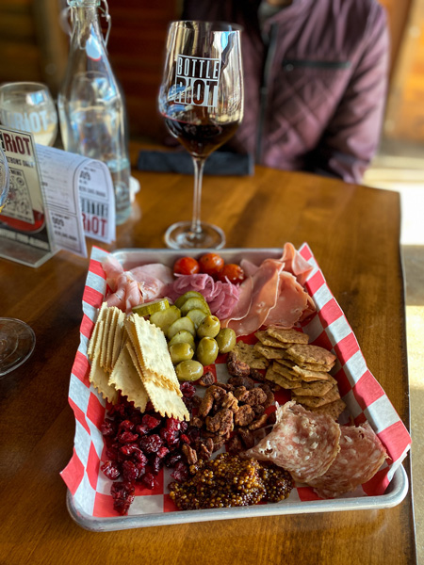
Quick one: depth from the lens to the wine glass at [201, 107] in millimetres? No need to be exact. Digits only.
641

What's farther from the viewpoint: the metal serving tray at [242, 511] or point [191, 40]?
point [191, 40]

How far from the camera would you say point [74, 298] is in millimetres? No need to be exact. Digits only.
663

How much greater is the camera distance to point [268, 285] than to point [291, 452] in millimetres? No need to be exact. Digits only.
146

